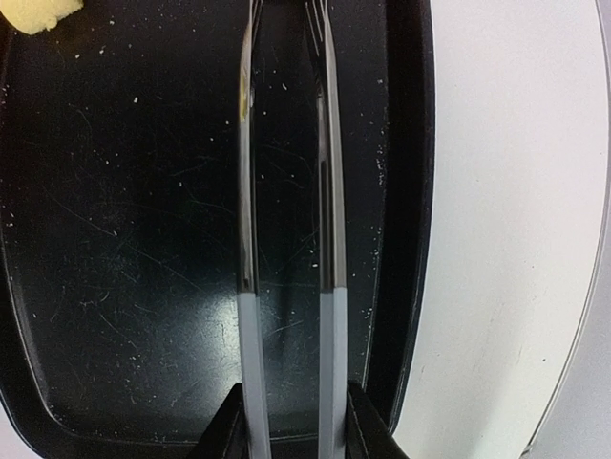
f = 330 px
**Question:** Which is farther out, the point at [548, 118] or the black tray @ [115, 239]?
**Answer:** the point at [548, 118]

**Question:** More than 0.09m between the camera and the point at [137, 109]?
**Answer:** yes

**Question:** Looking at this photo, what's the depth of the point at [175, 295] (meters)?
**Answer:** 0.155m

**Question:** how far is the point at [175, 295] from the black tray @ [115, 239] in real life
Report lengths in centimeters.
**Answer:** 4.1cm

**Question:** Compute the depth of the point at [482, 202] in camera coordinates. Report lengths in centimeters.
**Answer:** 18.1cm

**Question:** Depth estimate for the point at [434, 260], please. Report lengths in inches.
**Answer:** 7.1in

